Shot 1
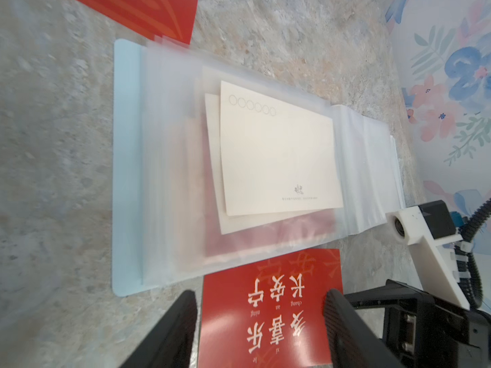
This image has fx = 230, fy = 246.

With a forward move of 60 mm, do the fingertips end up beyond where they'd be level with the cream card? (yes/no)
no
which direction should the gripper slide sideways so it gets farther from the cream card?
left
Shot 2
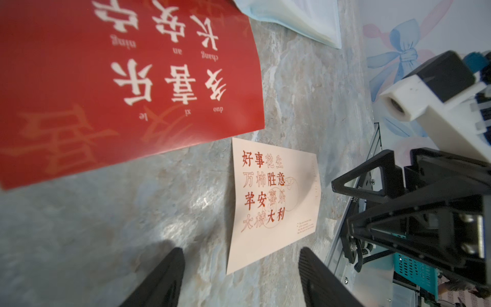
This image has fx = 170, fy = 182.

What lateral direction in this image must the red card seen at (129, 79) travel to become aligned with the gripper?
right
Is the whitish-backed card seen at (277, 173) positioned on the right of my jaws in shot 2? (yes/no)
yes
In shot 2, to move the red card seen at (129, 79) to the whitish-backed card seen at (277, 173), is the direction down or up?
down
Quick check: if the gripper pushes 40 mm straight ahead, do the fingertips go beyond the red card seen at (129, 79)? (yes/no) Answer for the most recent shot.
yes
